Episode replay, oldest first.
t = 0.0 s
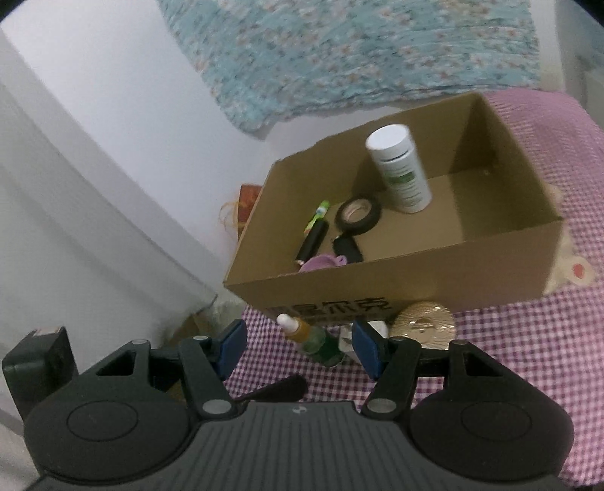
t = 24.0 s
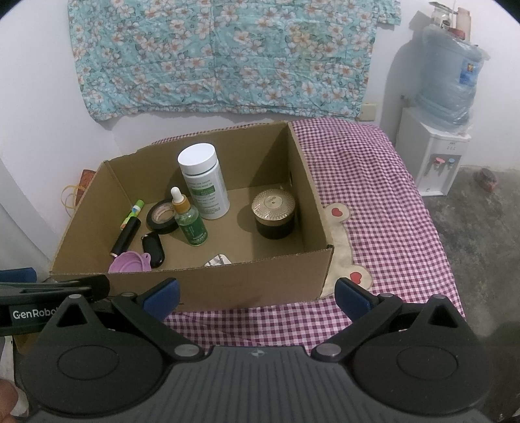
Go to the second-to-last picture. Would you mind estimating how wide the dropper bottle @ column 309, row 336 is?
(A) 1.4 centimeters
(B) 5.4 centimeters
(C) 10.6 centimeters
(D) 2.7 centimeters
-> D
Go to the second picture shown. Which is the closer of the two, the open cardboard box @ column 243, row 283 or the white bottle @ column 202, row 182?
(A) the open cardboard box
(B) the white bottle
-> A
